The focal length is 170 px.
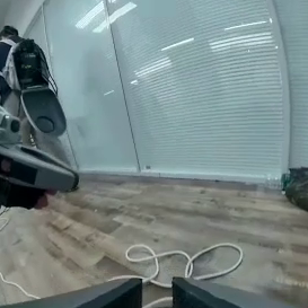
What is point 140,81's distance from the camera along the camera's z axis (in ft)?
4.259

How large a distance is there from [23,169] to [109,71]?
4.945 ft

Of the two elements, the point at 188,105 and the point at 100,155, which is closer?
the point at 188,105

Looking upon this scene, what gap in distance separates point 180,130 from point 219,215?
683 millimetres

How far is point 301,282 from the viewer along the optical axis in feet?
0.914

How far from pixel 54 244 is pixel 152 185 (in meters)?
0.758

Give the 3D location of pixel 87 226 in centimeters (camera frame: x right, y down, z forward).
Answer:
(-35.7, 37.0, 80.8)

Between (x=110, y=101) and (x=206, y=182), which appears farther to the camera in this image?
(x=110, y=101)

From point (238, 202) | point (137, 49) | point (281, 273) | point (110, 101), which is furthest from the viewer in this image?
point (110, 101)

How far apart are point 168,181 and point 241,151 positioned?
550 mm

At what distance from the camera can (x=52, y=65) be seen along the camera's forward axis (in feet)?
6.463

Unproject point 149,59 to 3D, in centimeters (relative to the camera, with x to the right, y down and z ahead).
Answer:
(-3.3, -68.7, 120.7)

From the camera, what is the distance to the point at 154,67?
1.206 m

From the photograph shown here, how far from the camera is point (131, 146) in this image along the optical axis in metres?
1.523

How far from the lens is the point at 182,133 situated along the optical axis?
120.6 cm

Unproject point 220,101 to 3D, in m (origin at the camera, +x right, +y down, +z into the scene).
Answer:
(0.394, -0.323, 1.003)

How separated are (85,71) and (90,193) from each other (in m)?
1.205

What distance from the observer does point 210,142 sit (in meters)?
1.101

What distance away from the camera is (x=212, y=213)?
0.716 metres

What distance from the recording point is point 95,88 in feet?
5.275

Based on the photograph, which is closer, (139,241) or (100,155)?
(139,241)

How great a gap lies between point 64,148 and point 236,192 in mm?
2230

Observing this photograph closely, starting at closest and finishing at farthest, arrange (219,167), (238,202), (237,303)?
(237,303) < (238,202) < (219,167)
